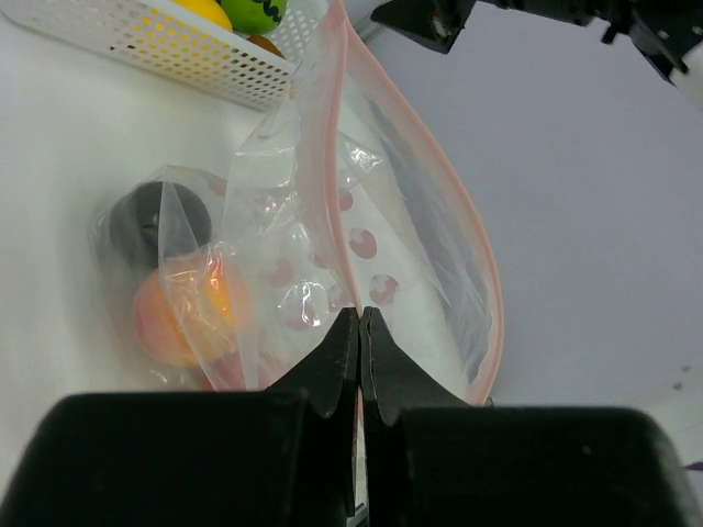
For the peach-orange fruit near <181, 313> and the dark purple fruit near <155, 225>, which is farther from the camera? Answer: The dark purple fruit is deeper.
For point <152, 89> and point <528, 392>, which is farther from the camera? Answer: Point <528, 392> is deeper.
For point <234, 453> and point <653, 29>, which is farther from the camera? Answer: Point <653, 29> is deeper.
